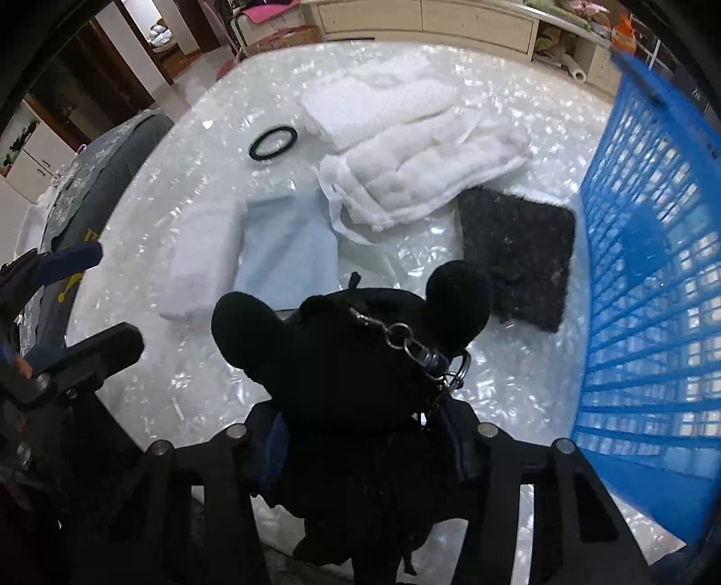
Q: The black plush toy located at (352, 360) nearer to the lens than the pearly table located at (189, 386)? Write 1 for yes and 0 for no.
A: 1
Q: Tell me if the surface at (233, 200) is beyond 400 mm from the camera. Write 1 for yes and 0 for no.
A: 0
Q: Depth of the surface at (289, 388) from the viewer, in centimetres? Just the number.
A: 8.2
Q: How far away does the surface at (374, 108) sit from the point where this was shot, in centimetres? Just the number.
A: 17.8
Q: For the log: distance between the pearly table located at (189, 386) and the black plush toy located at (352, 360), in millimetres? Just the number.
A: 156
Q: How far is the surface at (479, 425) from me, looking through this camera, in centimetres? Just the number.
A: 8.0
